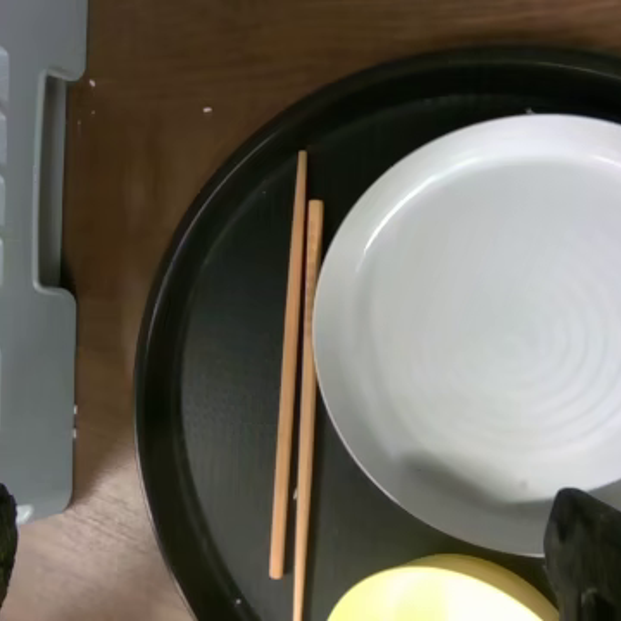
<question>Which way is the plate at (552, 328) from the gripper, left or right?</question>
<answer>right</answer>
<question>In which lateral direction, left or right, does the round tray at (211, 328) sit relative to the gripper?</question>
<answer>left</answer>
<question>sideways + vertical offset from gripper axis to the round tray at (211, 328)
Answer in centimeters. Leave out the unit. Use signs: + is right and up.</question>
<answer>-4.3, -8.4</answer>
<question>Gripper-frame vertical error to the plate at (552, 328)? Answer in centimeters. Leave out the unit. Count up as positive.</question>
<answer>-4.0</answer>
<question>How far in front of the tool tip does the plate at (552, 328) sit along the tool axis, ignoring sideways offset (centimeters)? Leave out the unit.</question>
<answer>15.1</answer>
